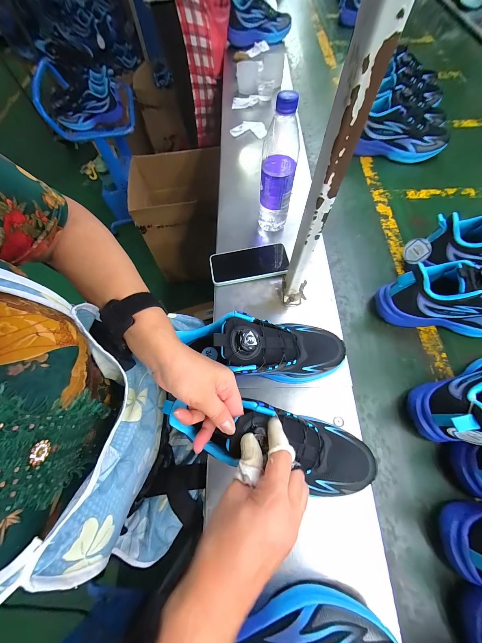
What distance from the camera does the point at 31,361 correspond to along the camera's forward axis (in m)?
0.134

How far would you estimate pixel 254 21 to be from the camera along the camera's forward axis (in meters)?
0.819

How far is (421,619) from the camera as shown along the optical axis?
279 millimetres

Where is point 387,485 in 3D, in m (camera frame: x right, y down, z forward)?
(0.217, 0.243, 0.336)

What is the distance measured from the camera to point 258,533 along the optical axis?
0.169 meters

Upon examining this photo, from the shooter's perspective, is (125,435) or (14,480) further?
(125,435)

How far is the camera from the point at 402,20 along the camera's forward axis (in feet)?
0.452

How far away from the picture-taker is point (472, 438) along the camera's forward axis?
0.969ft

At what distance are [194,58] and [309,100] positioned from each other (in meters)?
0.425

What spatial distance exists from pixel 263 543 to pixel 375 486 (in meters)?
0.263

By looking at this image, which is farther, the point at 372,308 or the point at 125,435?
the point at 372,308

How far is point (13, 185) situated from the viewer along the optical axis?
0.615 feet

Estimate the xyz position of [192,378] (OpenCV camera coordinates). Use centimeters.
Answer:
(-4.9, 5.7, 22.7)

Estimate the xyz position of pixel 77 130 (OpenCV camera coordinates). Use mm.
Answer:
(-650, -761, 903)

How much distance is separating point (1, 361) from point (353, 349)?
0.452m

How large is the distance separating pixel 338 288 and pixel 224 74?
0.980 m

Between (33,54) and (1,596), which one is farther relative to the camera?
(33,54)

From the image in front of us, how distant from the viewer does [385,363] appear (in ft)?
1.365

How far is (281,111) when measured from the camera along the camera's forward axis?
0.326 metres

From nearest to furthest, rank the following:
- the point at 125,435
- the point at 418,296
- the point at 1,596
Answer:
the point at 1,596 → the point at 125,435 → the point at 418,296

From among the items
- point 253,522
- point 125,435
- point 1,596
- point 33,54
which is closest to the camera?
point 1,596

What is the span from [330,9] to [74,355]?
2.166 metres

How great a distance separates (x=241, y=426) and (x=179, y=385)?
0.085 m
